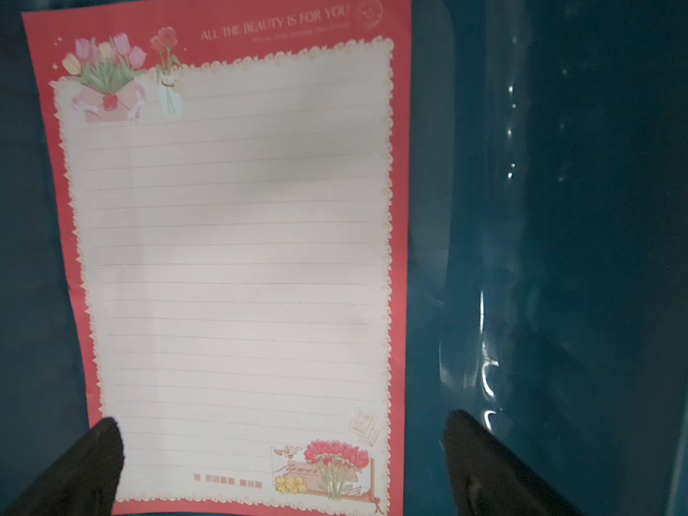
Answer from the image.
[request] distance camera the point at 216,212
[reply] 0.154 meters
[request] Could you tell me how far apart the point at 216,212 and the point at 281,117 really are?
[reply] 0.050 meters
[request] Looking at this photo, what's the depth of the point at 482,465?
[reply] 0.089 meters
